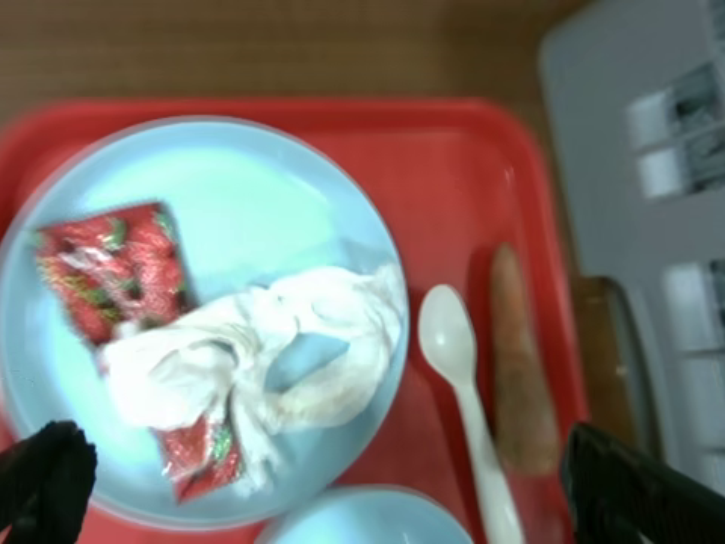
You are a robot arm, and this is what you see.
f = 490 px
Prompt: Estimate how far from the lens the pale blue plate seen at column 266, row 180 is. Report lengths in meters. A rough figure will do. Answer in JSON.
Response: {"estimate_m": 0.26}

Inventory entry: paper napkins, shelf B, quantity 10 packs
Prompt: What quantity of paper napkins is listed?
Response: The listed quantity is 10 packs.

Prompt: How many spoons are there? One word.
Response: One

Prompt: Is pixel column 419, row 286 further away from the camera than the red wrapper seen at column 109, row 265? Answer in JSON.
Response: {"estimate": true}

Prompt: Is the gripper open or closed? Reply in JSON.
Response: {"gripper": "open"}

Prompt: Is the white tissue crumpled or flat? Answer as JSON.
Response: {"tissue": "crumpled"}

